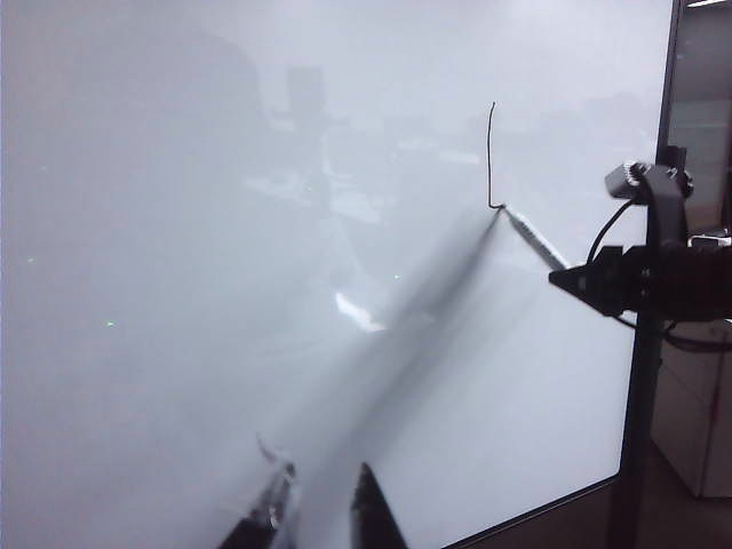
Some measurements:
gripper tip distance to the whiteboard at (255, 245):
36.6 centimetres
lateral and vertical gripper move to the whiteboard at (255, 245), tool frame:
left: 9.7 centimetres and down: 11.3 centimetres
